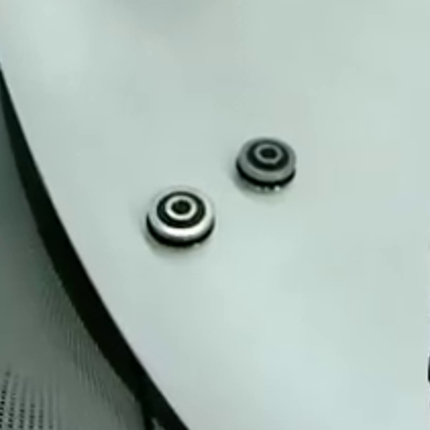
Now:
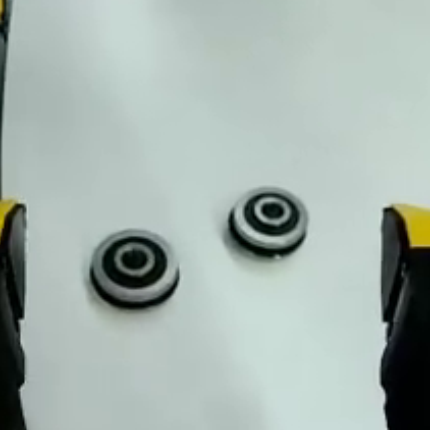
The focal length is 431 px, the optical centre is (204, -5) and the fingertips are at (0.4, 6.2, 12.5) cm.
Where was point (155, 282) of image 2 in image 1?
[199, 223]
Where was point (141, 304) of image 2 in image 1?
[189, 242]
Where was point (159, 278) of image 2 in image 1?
[201, 219]
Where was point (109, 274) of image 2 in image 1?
[163, 220]
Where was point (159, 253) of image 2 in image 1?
[198, 201]
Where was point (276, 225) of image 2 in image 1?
[273, 163]
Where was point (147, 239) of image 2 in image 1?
[187, 191]
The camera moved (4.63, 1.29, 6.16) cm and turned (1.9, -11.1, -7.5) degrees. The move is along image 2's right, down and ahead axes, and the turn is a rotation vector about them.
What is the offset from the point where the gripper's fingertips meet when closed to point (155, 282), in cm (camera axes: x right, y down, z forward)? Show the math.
Same point in image 1: (199, 223)
Lens distortion: large, but it mostly cancels out here
Corrected for the turn = (199, 223) rotated by (-1.9, 11.1, 7.5) degrees = (252, 247)
Shift in x = 252 − 155 = 97 px
Pixels from centre = 252 − 204 = 48 px
Depth = (focal length × move right − pixels from centre × move ahead) ÷ shift = (431 × 4.63 − 48 × 6.16) ÷ 97 = (1995.53 − 295.68) ÷ 97 = 1699.85 ÷ 97 = 17.5 cm
Right of the camera ≈ -2.4 cm
Down from the camera ≈ 13.9 cm
Offset = (right, down, depth) − fingertips = (-2.4, 13.9, 17.5) − (0.4, 6.2, 12.5) = (-2.8, 7.7, 5.0) cm
Would closing now pinch that exact spot? no
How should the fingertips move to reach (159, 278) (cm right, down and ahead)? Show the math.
Same point in image 1: (201, 219)
Lens distortion: large, but it mostly cancels out here
Corrected for the turn = (201, 219) rotated by (-1.9, 11.1, 7.5) degrees = (255, 243)
Shift in x = 255 − 159 = 96 px
Pixels from centre = 255 − 204 = 51 px
Depth = (focal length × move right − pixels from centre × move ahead) ÷ shift = (431 × 4.63 − 51 × 6.16) ÷ 96 = (1995.53 − 314.16) ÷ 96 = 1681.37 ÷ 96 = 17.5 cm
Right of the camera ≈ -2.2 cm
Down from the camera ≈ 13.6 cm
Offset = (right, down, depth) − fingertips = (-2.2, 13.6, 17.5) − (0.4, 6.2, 12.5) = (-2.6, 7.4, 5.0) cm
Would closing now pinch that exact spot? no
